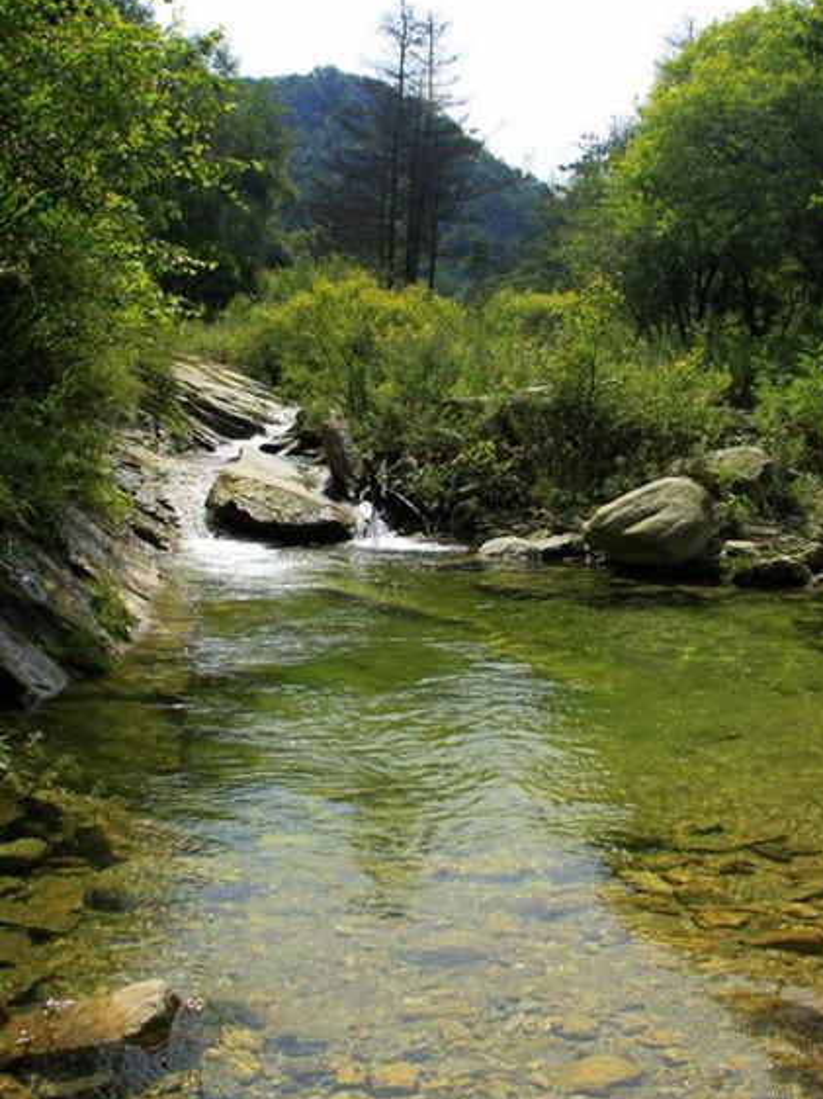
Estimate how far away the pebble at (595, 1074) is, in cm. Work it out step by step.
Edge pixels: (562, 1086), (634, 1063)
True size ≈ 23.6 cm
Size in pixels = √((634 − 562)² + (1086 − 1063)²) = 76 px
Focal length ≈ 970 px
Distance = focal length × true size ÷ size in pixels = 970 × 23.6 ÷ 76 = 301.2 cm
